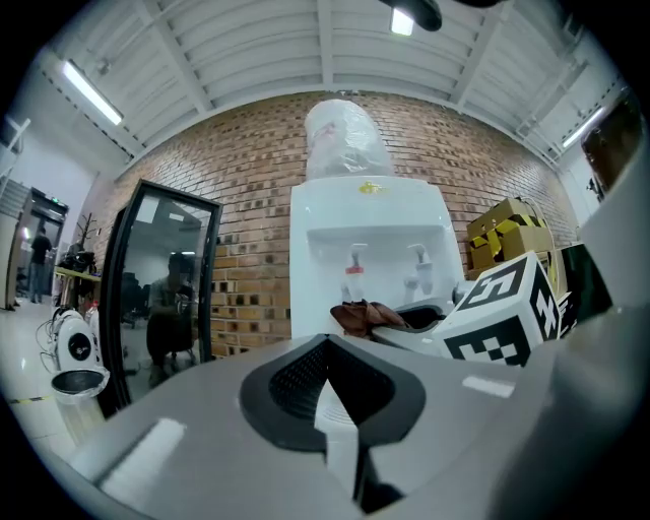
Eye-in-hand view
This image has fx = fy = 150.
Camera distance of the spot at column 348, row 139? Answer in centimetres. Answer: 32.5 centimetres.
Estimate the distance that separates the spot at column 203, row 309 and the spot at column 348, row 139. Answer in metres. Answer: 0.714 metres.
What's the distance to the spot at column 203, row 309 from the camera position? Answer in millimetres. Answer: 464 millimetres.
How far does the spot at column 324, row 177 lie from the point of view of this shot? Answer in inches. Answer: 13.3 inches.
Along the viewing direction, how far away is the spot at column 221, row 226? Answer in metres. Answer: 0.722 metres.
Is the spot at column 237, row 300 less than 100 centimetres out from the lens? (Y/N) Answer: Y.
